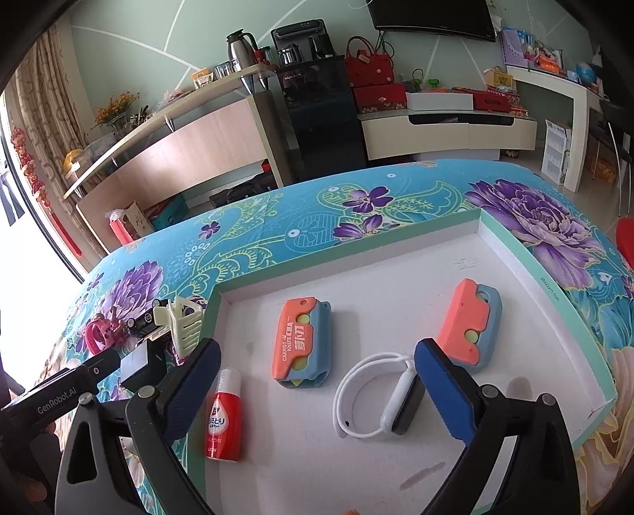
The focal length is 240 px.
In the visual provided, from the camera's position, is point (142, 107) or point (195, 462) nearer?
point (195, 462)

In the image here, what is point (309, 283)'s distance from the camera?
236mm

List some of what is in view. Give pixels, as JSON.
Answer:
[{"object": "white tray", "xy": [527, 254]}]

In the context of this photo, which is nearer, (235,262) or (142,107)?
(235,262)

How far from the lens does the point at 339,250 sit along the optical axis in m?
0.22

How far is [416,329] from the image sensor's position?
171mm

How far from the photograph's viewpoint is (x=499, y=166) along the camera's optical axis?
1.002 ft

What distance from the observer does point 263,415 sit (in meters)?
0.15

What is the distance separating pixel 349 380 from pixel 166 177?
1.69m

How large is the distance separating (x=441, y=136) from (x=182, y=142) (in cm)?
150.5

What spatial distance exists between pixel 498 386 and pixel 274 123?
1.24 m

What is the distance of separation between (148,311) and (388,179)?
0.36m

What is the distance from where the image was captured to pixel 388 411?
10.8 centimetres

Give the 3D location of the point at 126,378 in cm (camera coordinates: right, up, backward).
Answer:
(-19.0, -10.7, -17.2)

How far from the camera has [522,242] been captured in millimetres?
192

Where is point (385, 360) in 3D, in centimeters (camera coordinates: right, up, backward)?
(4.2, -5.3, -13.6)

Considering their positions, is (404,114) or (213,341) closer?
(213,341)

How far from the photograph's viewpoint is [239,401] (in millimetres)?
157
